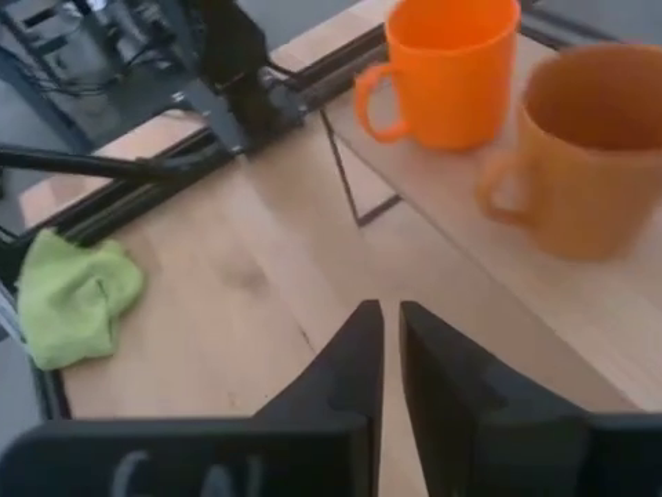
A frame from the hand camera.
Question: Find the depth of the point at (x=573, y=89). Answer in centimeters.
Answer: 24.3 centimeters

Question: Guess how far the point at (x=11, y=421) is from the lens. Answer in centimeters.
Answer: 46.2 centimeters

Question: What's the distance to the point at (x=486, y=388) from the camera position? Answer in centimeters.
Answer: 6.4 centimeters

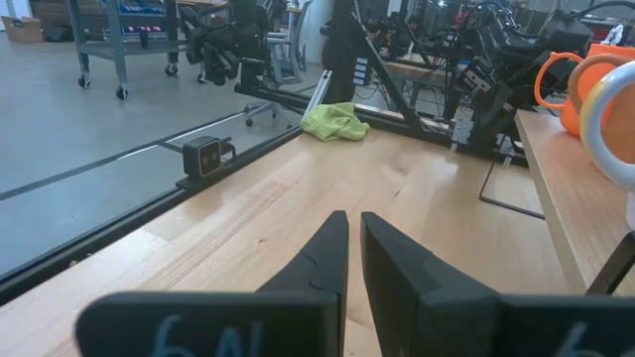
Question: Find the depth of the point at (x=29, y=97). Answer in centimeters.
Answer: 295.9 centimeters

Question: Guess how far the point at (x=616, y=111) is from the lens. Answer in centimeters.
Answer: 23.6 centimeters

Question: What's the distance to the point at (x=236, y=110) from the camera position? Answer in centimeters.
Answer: 338.4 centimeters

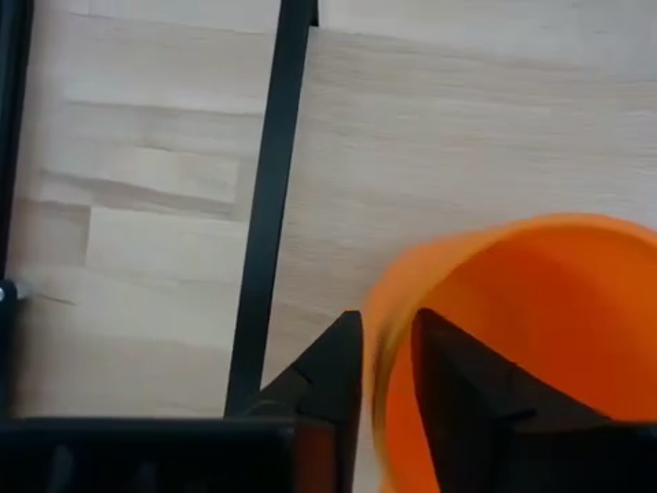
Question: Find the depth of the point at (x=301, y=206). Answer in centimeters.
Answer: 33.6 centimeters

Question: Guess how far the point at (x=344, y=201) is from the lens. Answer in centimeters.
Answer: 33.7 centimeters

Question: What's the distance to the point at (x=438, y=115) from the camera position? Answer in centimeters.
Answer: 33.9 centimeters

